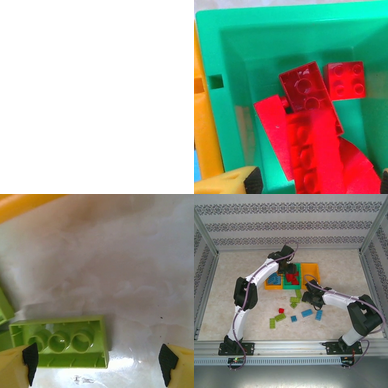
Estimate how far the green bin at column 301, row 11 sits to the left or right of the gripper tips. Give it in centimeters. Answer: left: 1.0
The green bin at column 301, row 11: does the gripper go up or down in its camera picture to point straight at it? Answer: up
